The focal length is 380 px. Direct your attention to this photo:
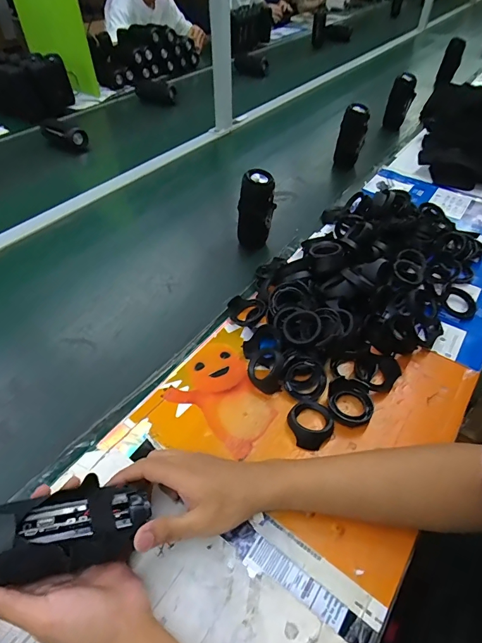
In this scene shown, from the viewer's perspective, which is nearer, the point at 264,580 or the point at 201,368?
the point at 264,580

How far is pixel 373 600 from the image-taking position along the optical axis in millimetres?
385

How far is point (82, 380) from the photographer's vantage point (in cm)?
57.5

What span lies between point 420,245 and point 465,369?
0.269 metres

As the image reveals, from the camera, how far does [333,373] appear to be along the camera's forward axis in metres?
0.571

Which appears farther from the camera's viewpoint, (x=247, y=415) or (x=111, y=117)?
(x=111, y=117)

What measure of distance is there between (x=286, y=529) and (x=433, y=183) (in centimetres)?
92.0

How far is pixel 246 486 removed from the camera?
0.412m

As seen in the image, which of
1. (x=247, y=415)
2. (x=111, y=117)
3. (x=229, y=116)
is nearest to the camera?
(x=247, y=415)

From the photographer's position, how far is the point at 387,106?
48.96 inches

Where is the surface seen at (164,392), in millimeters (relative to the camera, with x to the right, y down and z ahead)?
(-112, 103, 551)

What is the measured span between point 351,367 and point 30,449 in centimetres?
47.0

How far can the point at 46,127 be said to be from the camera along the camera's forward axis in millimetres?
1196

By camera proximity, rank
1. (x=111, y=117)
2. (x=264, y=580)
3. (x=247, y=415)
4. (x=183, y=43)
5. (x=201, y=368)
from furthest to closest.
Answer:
(x=183, y=43)
(x=111, y=117)
(x=201, y=368)
(x=247, y=415)
(x=264, y=580)

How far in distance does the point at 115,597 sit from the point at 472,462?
371 millimetres

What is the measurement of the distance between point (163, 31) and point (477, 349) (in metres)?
1.806

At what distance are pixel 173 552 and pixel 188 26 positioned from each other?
8.461 ft

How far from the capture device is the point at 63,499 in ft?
1.183

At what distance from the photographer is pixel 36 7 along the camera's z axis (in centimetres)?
135.9

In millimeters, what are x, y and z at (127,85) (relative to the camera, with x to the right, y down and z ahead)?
(-484, -1005, 1610)

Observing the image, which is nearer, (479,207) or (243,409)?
(243,409)

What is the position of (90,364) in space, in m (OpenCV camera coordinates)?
(-0.237, 0.067, 0.593)

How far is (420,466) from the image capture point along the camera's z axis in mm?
404
